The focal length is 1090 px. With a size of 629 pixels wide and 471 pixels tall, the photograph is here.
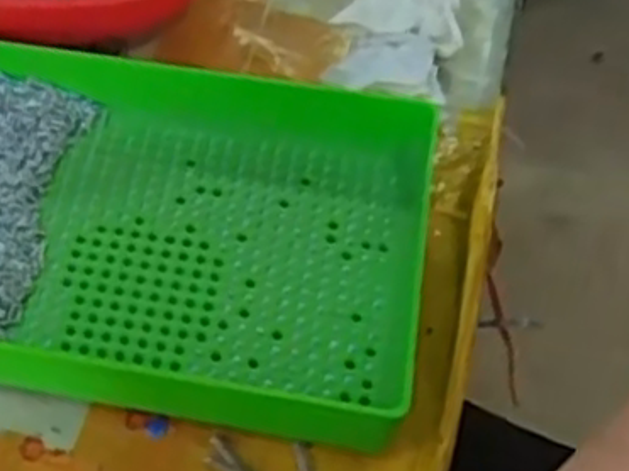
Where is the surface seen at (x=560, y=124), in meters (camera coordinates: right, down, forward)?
(0.308, -0.140, 1.446)

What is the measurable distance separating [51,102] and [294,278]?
0.133 meters

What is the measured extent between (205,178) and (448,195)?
0.104 meters

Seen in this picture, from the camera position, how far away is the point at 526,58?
1.509m

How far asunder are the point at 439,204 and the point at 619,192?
3.246ft

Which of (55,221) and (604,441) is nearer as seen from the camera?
(604,441)

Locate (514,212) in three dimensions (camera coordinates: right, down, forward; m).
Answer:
(0.246, -0.028, 1.408)

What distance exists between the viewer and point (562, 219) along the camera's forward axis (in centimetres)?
141.2

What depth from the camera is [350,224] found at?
447 millimetres

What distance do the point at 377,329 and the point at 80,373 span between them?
115 millimetres

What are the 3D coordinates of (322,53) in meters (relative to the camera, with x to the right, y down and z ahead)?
(0.003, -0.083, 0.505)

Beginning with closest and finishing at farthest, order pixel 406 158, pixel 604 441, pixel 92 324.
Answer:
pixel 604 441, pixel 92 324, pixel 406 158

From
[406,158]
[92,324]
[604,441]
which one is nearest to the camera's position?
[604,441]

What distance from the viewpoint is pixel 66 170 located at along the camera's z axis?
44.8 cm

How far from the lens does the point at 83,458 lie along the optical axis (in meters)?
0.386

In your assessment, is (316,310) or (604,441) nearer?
(604,441)

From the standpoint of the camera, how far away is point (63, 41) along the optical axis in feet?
1.484

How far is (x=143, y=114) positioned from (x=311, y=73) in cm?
8.4

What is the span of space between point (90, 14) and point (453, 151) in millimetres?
168

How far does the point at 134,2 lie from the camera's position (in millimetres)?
439

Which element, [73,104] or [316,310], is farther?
[73,104]

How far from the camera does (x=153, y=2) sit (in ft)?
1.450

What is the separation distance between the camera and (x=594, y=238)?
1404mm
